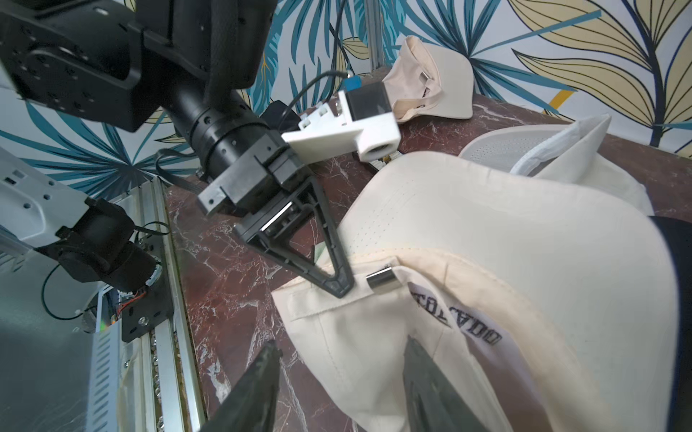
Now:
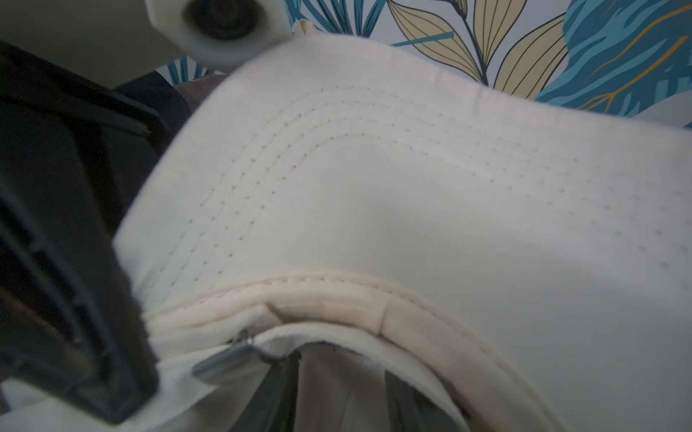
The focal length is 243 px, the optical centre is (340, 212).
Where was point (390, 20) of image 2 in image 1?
[508, 12]
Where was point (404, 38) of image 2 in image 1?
[527, 29]
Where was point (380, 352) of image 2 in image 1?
moved
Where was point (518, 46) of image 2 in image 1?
out of view
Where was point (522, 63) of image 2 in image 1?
out of view
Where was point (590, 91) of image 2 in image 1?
out of view
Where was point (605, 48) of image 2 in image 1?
out of view
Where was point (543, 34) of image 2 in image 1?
out of view
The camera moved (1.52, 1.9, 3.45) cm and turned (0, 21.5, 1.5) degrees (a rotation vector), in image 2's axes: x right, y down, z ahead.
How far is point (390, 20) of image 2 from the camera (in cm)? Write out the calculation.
Same point in image 1: (508, 12)
Lens distortion: small, but non-square pixels can throw off triangulation
Estimated depth ~ 51.2 cm
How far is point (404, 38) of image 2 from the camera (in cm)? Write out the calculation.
Same point in image 1: (527, 29)
Lens distortion: small, but non-square pixels can throw off triangulation
Estimated depth ~ 51.4 cm
